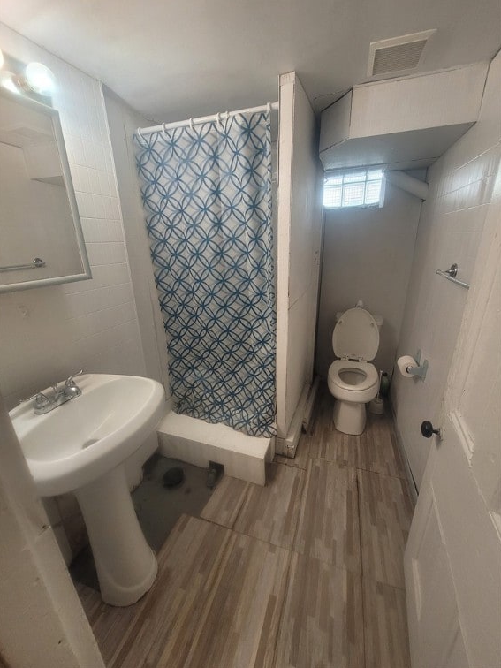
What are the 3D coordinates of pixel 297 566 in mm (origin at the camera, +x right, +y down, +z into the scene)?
(220, 1099, 1213)

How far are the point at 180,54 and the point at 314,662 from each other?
7.87 ft

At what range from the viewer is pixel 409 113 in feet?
4.00

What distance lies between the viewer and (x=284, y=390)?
1627 millimetres

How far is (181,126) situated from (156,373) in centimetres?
144

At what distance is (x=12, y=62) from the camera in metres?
0.90

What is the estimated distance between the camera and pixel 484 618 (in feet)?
1.63

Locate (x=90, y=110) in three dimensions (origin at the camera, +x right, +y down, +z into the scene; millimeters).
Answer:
(-747, -1041, 1175)

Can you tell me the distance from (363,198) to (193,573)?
264cm

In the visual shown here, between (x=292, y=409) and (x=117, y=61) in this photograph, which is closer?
(x=117, y=61)

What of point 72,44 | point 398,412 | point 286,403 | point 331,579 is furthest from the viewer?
point 398,412

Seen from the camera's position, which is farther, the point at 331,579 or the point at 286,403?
the point at 286,403

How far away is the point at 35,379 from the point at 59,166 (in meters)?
0.89

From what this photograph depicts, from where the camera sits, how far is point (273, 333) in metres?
1.53

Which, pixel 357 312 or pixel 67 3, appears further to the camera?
pixel 357 312

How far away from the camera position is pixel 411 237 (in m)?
2.09

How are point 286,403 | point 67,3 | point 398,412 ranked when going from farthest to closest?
point 398,412 → point 286,403 → point 67,3

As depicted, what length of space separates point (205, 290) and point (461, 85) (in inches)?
60.4

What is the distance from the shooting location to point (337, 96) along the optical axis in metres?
1.35

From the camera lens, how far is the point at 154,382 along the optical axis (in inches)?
44.3

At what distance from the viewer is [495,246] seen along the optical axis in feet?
2.08

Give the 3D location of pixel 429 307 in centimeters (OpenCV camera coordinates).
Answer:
(110, -17, 158)

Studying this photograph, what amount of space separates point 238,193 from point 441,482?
4.79ft
